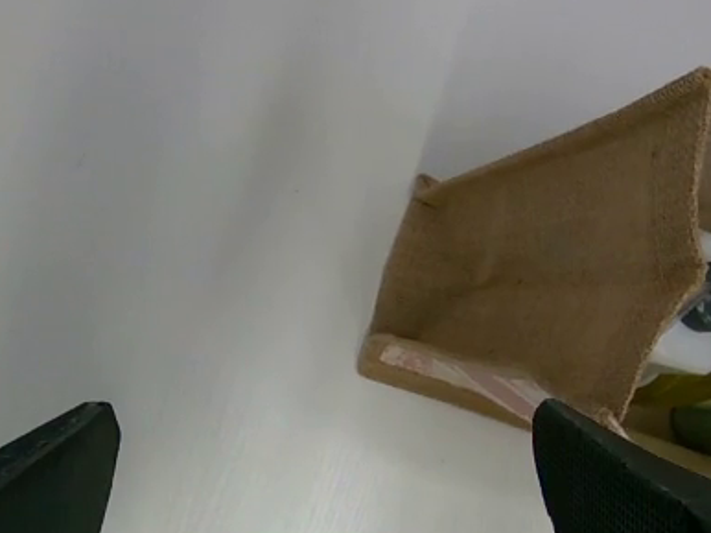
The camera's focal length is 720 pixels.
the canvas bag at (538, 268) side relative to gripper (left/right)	Right.
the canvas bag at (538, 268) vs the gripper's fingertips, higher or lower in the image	Higher.
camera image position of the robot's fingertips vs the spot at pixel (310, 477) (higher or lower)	Higher.
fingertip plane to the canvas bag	181 millimeters.
